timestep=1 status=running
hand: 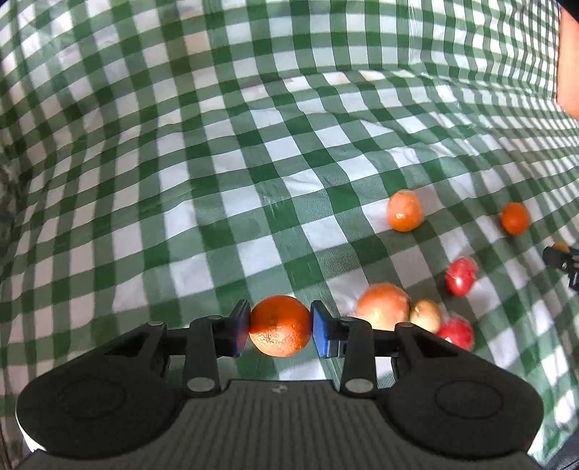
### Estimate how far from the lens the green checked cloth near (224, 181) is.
approx. 26 centimetres

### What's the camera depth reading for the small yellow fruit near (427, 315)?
approx. 18 centimetres

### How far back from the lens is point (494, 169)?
approx. 26 centimetres

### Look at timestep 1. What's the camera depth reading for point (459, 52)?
approx. 34 centimetres

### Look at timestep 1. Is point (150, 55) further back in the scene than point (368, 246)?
yes

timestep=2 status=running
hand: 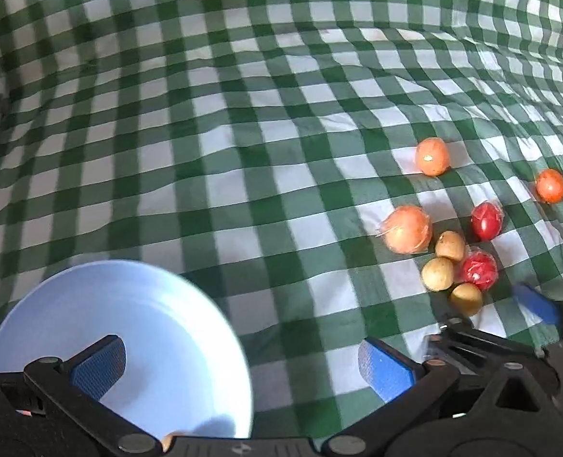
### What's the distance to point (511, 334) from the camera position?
approx. 24 centimetres

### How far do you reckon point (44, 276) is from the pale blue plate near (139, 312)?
approx. 10 centimetres

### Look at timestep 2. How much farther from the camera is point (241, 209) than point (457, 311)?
approx. 5 centimetres

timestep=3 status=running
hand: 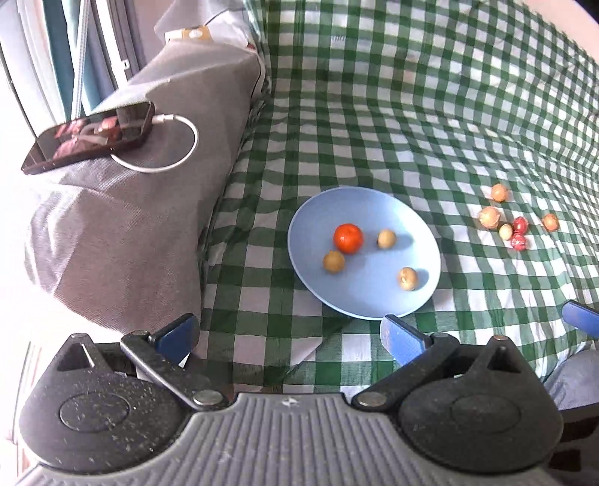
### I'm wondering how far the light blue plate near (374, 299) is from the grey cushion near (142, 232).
approx. 25 centimetres

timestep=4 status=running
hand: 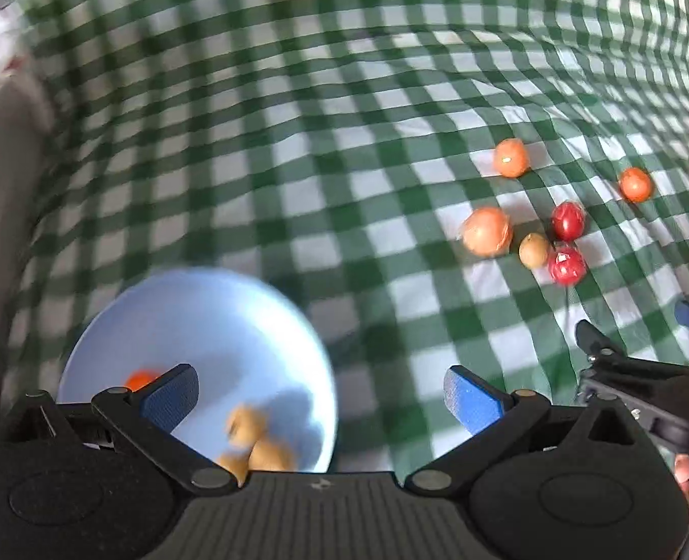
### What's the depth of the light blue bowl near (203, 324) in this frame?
approx. 25 centimetres

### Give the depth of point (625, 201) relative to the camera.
approx. 31 centimetres

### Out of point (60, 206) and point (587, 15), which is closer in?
point (60, 206)

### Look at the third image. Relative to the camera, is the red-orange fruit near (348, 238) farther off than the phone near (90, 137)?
yes

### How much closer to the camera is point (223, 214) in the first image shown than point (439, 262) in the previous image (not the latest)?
8 centimetres

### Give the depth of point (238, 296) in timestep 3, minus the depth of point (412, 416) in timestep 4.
8 centimetres

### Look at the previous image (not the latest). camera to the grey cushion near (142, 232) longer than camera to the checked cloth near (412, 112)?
no

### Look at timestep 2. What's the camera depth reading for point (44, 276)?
approx. 25 centimetres

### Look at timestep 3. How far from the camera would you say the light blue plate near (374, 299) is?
approx. 31 centimetres

